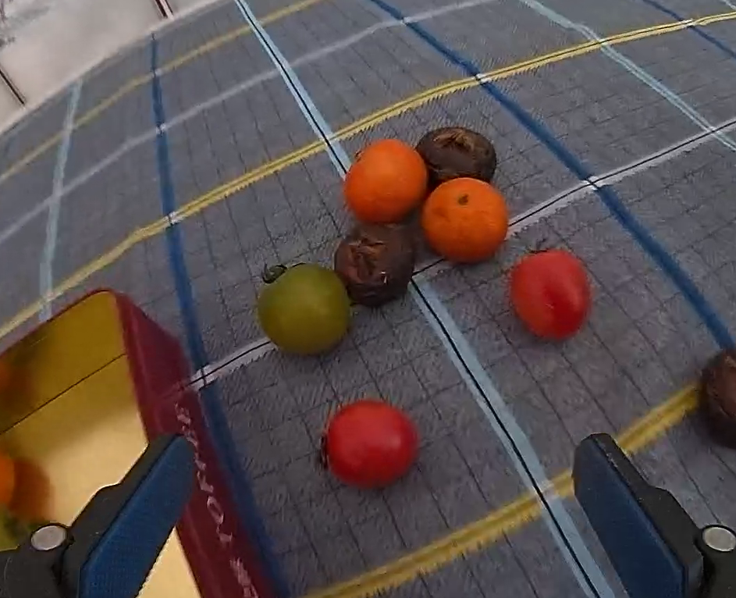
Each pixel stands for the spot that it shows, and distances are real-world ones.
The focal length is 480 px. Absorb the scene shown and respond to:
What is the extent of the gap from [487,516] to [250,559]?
0.09 metres

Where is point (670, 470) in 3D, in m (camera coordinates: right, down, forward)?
(0.110, 0.063, 0.142)

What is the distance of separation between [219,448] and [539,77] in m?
0.27

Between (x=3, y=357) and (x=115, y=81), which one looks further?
(x=115, y=81)

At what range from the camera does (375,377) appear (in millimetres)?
189

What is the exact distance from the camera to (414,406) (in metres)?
0.18

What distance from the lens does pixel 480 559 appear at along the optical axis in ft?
0.48

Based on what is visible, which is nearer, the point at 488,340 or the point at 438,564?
the point at 438,564

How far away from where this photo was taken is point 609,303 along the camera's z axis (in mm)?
182

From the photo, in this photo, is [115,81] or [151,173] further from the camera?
[115,81]

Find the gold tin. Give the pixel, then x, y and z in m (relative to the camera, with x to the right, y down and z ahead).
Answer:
(69, 364), at (-0.148, 0.033, 0.203)

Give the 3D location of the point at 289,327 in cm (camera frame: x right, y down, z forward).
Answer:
(-2.9, 1.1, 17.9)

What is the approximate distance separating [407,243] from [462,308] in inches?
1.39

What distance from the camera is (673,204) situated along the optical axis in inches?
7.81

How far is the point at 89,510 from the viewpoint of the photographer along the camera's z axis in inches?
2.89

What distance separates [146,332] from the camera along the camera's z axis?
0.18 meters

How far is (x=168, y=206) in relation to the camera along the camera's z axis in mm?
272

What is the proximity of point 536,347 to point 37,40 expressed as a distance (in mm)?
1097

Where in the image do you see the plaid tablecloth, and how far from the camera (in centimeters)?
(538,83), 26.1 centimeters
